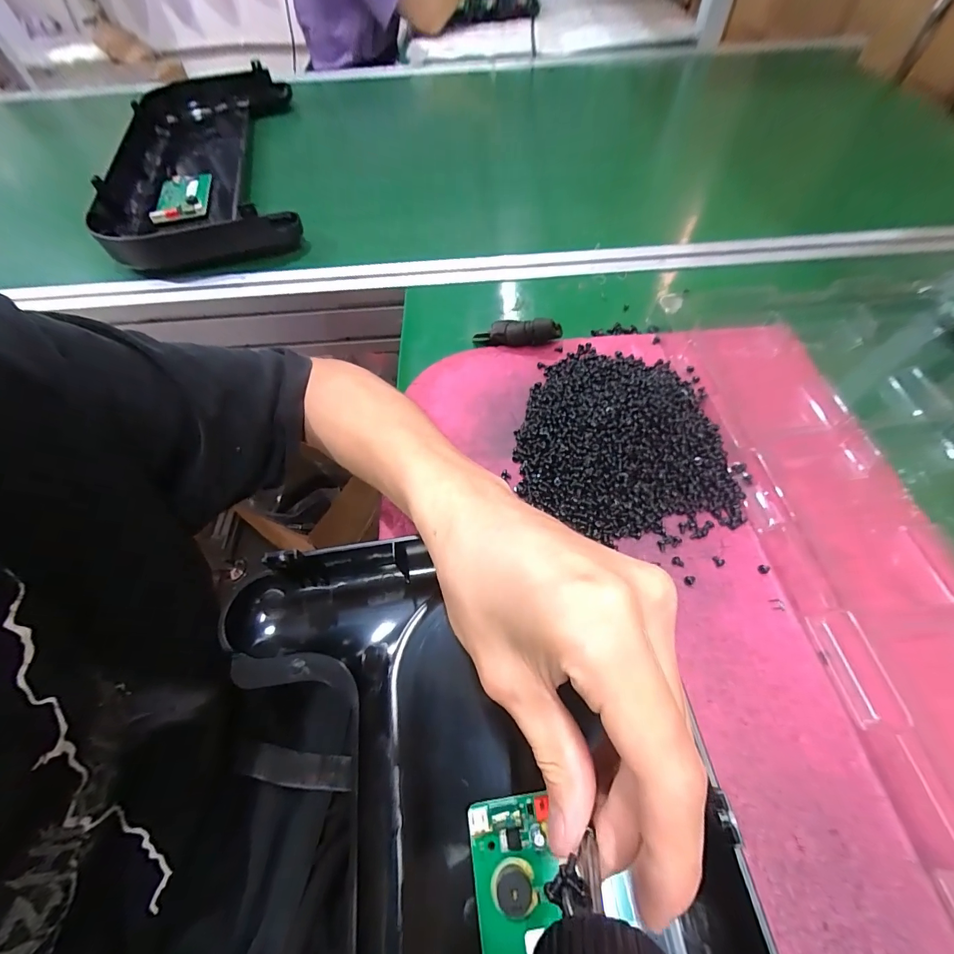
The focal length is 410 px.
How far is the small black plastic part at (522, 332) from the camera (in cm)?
33.4
